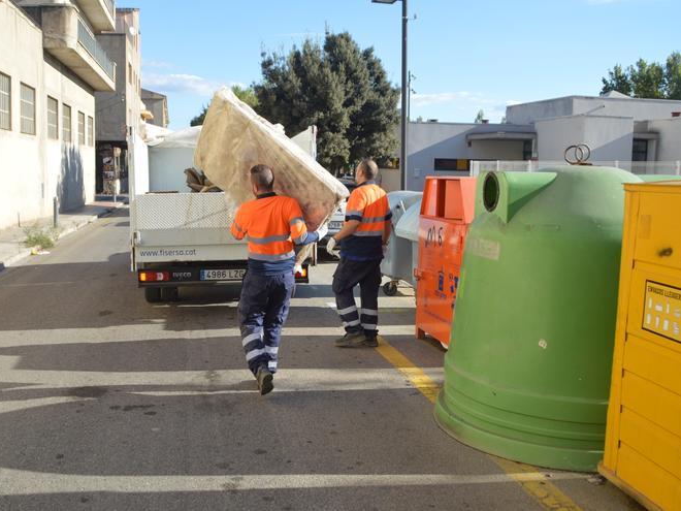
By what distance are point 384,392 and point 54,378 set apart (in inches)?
110

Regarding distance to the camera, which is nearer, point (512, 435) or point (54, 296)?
point (512, 435)

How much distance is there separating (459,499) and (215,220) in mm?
5415

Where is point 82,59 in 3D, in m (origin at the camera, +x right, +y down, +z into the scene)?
(-10.23, -7.77, 28.56)

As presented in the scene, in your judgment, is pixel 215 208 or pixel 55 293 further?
pixel 55 293

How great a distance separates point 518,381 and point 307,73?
97.8 feet

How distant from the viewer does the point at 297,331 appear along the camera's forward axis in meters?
8.03

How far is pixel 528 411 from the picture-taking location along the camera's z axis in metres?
4.35

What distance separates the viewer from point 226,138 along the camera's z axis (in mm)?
6616

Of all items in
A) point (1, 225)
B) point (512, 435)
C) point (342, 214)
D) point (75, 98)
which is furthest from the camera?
point (75, 98)

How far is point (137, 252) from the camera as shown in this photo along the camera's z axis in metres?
8.50

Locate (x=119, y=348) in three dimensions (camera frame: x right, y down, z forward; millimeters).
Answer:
(-2197, 922, 7185)

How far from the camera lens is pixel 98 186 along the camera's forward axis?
49.5 metres

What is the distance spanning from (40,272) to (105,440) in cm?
922

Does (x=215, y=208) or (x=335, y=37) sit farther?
(x=335, y=37)

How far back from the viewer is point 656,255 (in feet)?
11.8

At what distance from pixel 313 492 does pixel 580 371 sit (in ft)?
5.43

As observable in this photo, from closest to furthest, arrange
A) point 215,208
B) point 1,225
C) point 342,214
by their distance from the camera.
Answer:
1. point 215,208
2. point 342,214
3. point 1,225

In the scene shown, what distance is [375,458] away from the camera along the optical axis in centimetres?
446

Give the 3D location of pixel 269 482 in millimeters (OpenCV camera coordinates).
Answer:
(-396, 1271, 4097)

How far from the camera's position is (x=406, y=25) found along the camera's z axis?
54.2 ft

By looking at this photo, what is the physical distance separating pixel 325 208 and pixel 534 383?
8.59 feet

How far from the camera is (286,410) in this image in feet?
17.6
